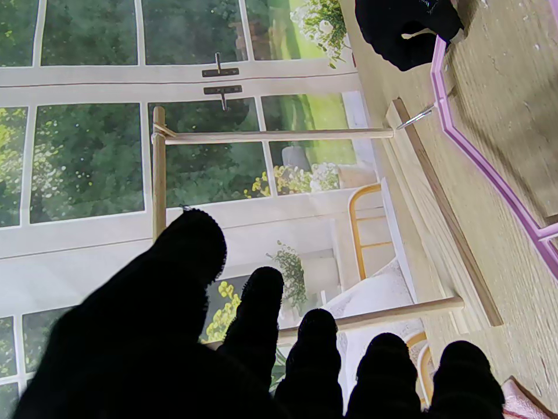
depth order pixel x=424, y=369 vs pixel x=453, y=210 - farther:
pixel x=424, y=369
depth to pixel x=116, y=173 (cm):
57
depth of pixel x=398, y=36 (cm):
31
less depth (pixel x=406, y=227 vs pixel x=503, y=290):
pixel x=503, y=290
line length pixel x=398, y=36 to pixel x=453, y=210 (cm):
19
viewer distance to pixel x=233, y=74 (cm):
66
